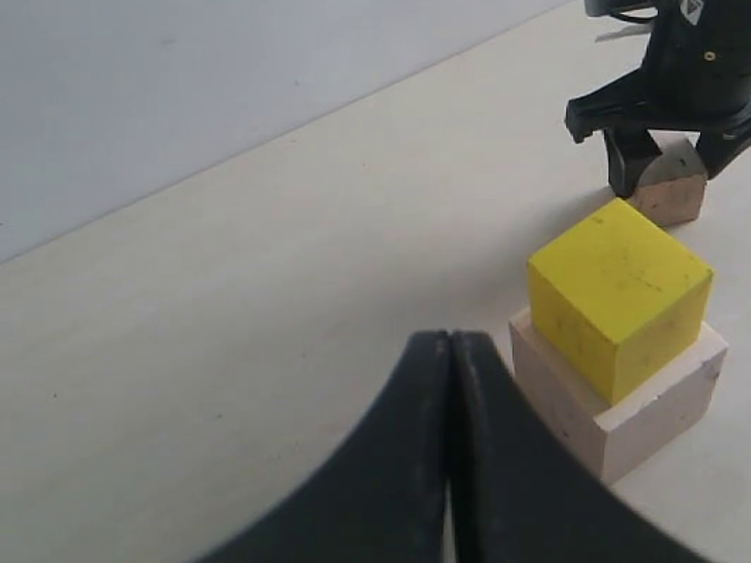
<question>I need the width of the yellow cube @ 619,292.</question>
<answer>77 mm.</answer>
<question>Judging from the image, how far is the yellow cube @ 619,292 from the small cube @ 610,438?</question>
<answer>77 mm.</answer>
